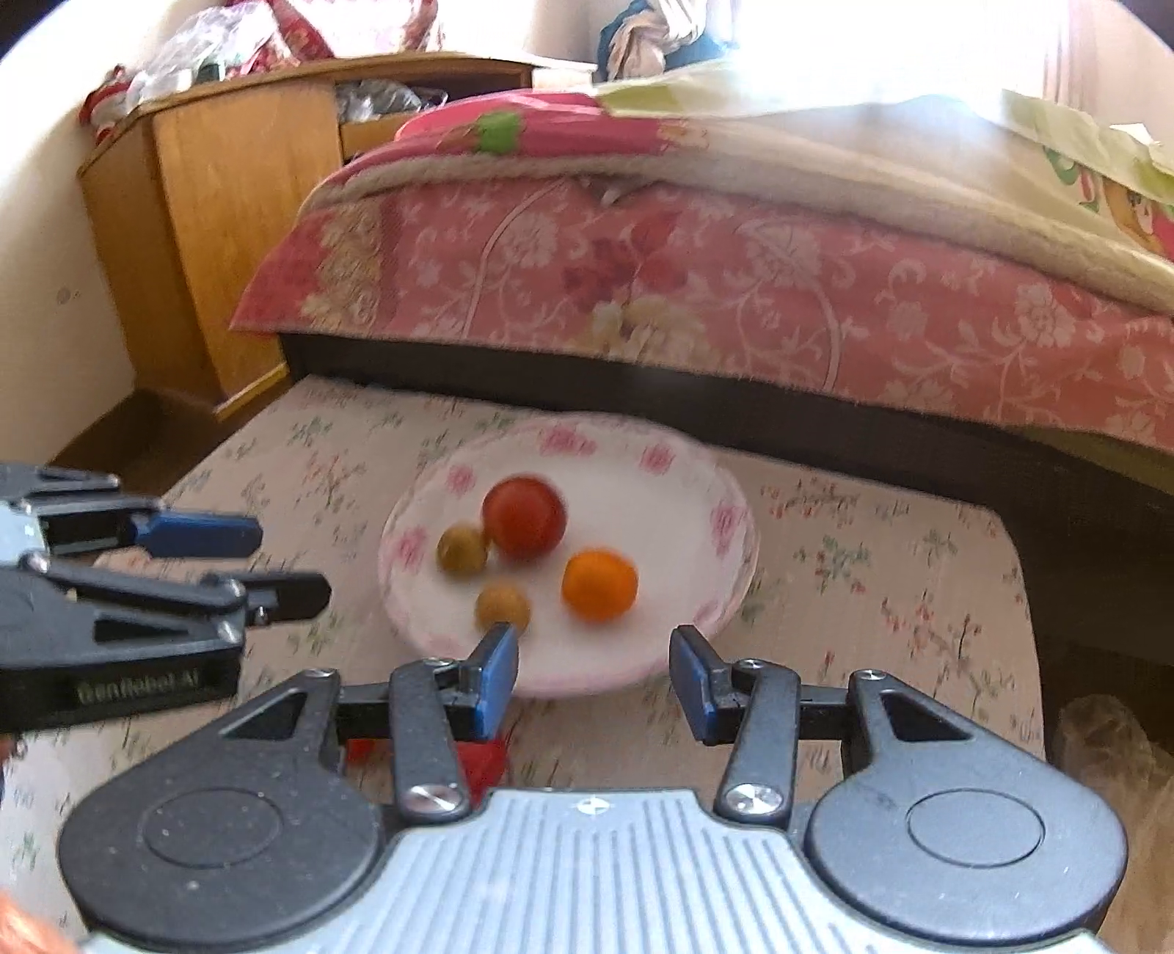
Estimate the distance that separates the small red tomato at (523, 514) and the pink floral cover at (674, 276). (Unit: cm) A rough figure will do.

17 centimetres

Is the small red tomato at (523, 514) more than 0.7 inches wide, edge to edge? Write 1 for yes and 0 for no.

1

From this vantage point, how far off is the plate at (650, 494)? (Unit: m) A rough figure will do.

0.30 metres

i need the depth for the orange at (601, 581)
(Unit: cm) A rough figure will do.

23 centimetres

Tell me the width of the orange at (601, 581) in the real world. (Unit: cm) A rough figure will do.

3 centimetres

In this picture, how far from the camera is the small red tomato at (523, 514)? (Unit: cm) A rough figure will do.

26 centimetres

